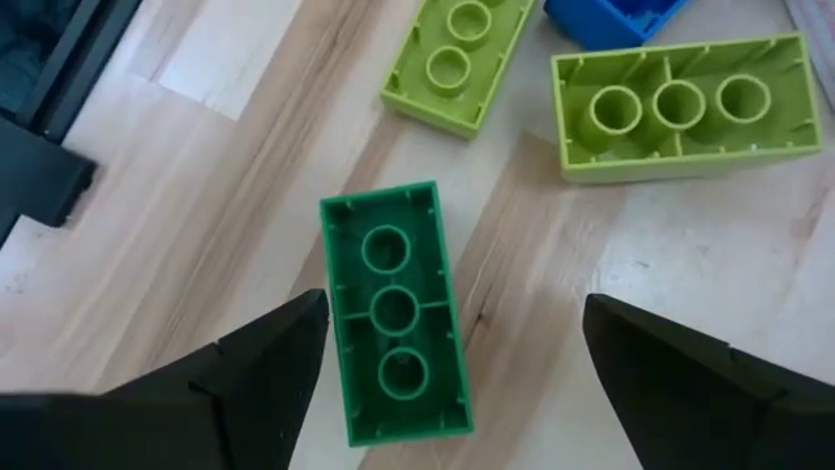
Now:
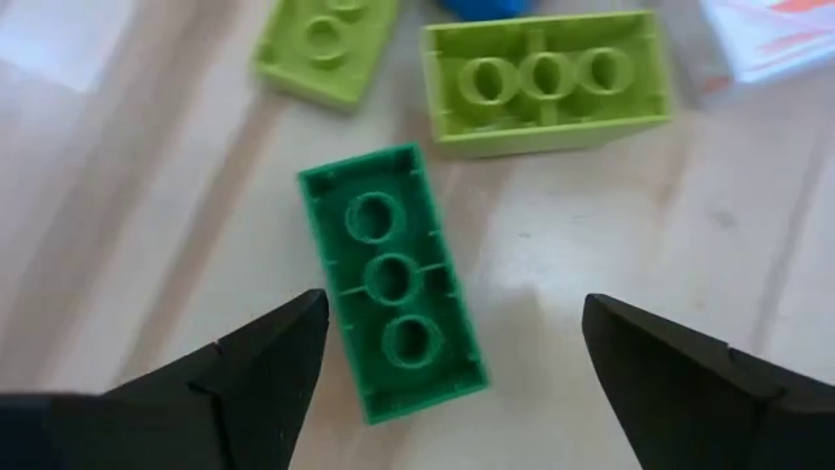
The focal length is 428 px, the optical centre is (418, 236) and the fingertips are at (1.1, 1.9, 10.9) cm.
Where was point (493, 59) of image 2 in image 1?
[620, 87]
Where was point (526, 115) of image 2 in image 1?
[650, 144]
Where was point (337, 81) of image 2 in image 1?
[458, 108]
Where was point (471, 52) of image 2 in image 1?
[595, 80]
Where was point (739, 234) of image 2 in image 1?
out of view
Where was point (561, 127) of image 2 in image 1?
[686, 157]
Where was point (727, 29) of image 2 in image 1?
out of view
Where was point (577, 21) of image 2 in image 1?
[712, 48]
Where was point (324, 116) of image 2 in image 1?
[442, 141]
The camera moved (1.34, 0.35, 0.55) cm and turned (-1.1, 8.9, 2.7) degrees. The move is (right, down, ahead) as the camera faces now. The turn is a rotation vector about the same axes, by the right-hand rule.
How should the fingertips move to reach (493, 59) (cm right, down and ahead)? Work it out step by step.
Match in image 1: (620, 87)
Lens distortion: small
With the camera's turn undone = (620, 87) rotated by (1.1, -8.9, -2.7) degrees = (538, 79)
Parallax in x = 538 - 493 = 45 px
Pixels from centre = 538 - 418 = 120 px
Depth = (focal length * move right - pixels from centre * move ahead) / parallax = (428 * 1.34 - 120 * 0.55) / 45 = (573.52 - 66) / 45 = 507.52 / 45 = 11.3 cm
Right of the camera = (x - centre x) * depth / focal length = (493 - 418) * 11.3 / 428 = 2.0 cm
Down from the camera = (y - centre y) * depth / focal length = (59 - 236) * 11.3 / 428 = -4.7 cm
Offset = (right, down, depth) - fingertips = (2.0, -4.7, 11.3) - (1.1, 1.9, 10.9) = (0.9, -6.6, 0.4) cm
Between the fingers? no
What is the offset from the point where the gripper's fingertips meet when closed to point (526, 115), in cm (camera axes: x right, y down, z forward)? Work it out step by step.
Match in image 1: (650, 144)
Lens distortion: small
With the camera's turn undone = (650, 144) rotated by (1.1, -8.9, -2.7) degrees = (567, 133)
Parallax in x = 567 - 526 = 41 px
Pixels from centre = 567 - 418 = 149 px
Depth = (focal length * move right - pixels from centre * move ahead) / parallax = (428 * 1.34 - 149 * 0.55) / 41 = (573.52 - 81.95) / 41 = 491.57 / 41 = 12.0 cm
Right of the camera = (x - centre x) * depth / focal length = (526 - 418) * 12.0 / 428 = 3.0 cm
Down from the camera = (y - centre y) * depth / focal length = (115 - 236) * 12.0 / 428 = -3.4 cm
Offset = (right, down, depth) - fingertips = (3.0, -3.4, 12.0) - (1.1, 1.9, 10.9) = (1.9, -5.3, 1.1) cm
Between the fingers? no
